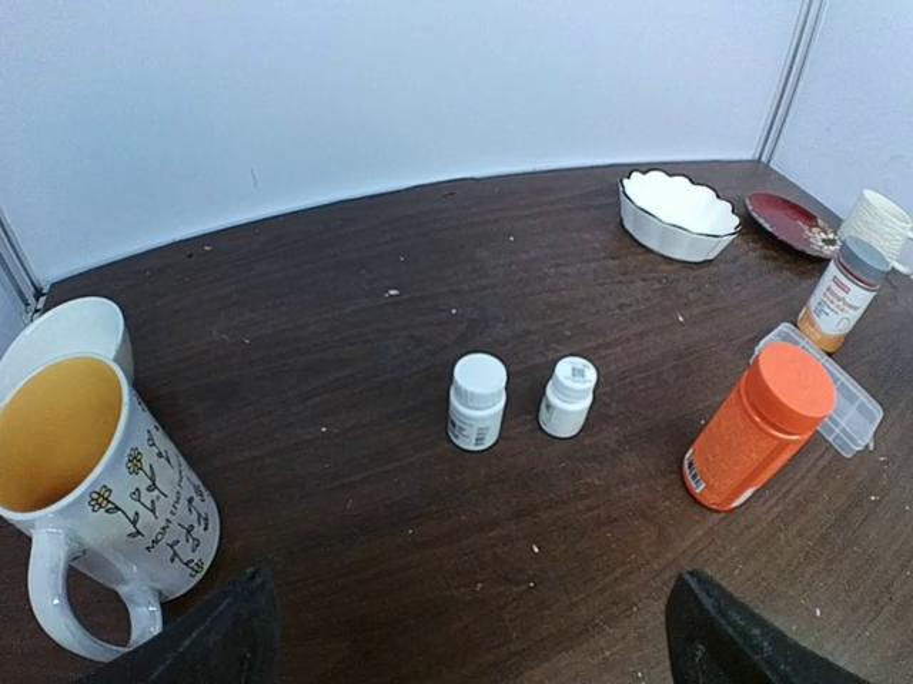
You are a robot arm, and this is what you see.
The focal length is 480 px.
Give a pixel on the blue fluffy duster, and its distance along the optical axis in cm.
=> I can't see the blue fluffy duster here.
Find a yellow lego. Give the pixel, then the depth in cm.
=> This photo doesn't show any yellow lego.
What's the distance between the gripper's fingertips and the flower-patterned mug (cm)?
=> Roughly 15.0 cm
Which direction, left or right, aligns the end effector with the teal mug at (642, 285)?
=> I don't see a teal mug.
